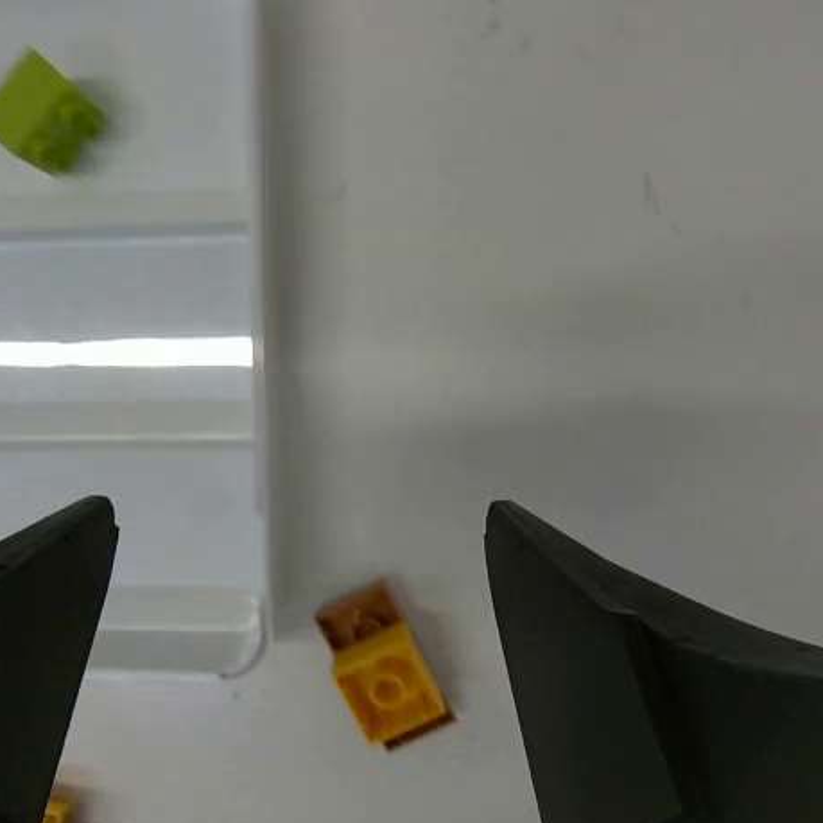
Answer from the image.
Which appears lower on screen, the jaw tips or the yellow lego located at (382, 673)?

the yellow lego located at (382, 673)

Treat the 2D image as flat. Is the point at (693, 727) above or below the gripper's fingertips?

below

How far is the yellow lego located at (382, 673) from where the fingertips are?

13.4 centimeters

